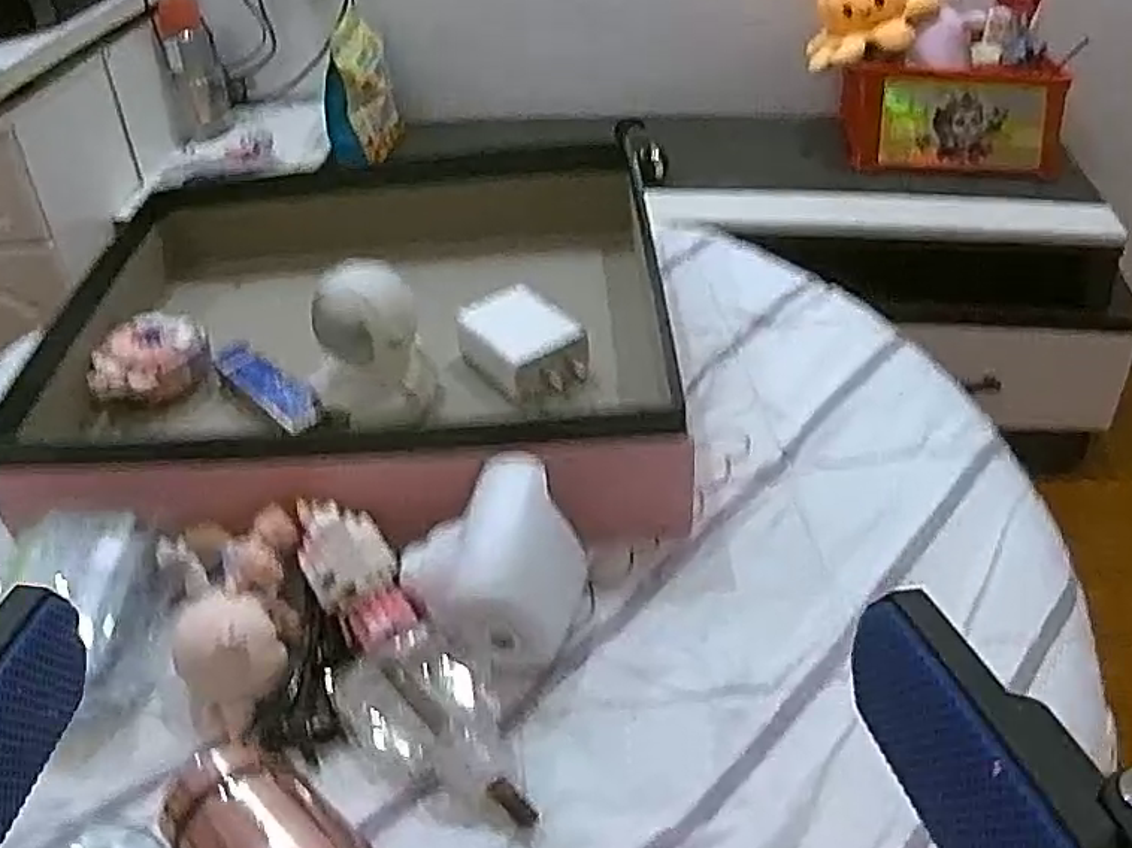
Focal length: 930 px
(1) To reach the white plug, does the pink tray at column 332, row 474 need to go left or right, judging by the image?
Solution: Right.
(2) which direction does the little blue box at column 268, row 384 need to be dragged to reach the white plug, right or left?
Solution: Right.
(3) The white plug is staying where it is; to get the pig doll there, must it go farther from the camera or closer to it?
Solution: Farther.
(4) Would the white plug turn out too wide for fingers spreading to 100 mm?
Solution: No.
(5) how far and which way, in camera directions (left/right, up/down, forward/back), is the little blue box at column 268, row 384 from the round white robot toy at column 369, row 339? [millimetres]
Solution: Left 50 mm; down 20 mm; forward 43 mm.
(6) To reach the white plug, which way would the pig doll need to slide across the image, right or left?
Solution: Right.
